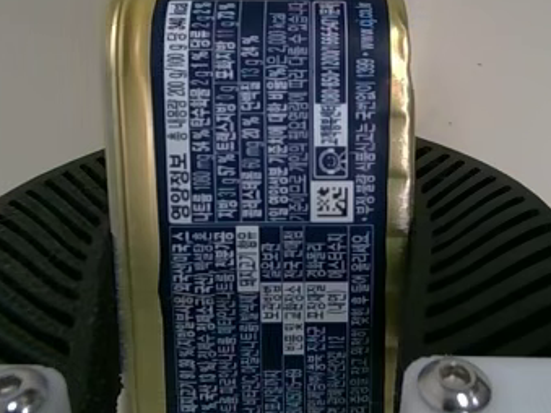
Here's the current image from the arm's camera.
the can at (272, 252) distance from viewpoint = 10.2 cm
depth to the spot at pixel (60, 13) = 19.4 cm
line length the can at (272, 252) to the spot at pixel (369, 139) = 2.4 cm
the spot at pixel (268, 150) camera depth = 9.8 cm
